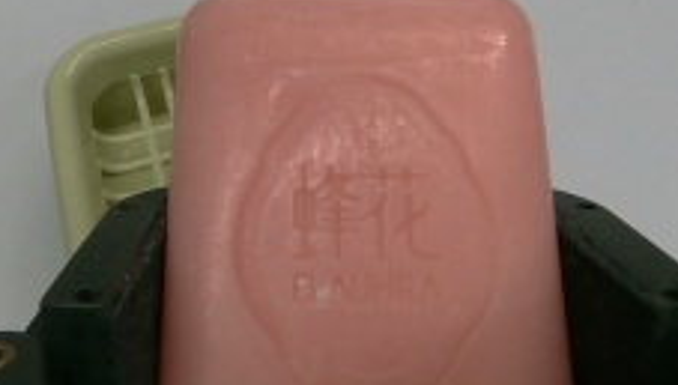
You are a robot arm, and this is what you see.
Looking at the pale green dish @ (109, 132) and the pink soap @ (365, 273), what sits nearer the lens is the pink soap.
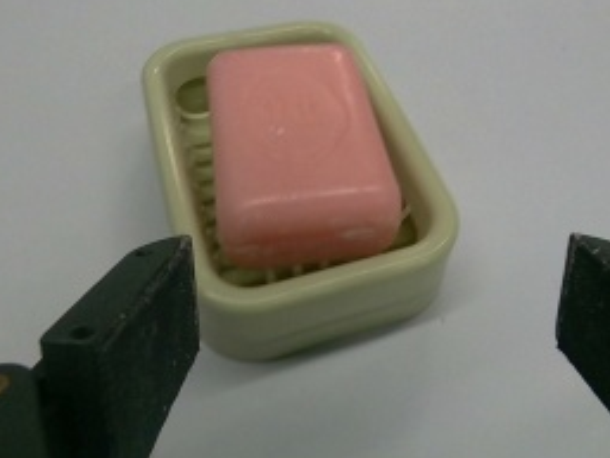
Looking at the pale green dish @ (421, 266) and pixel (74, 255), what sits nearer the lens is the pale green dish @ (421, 266).
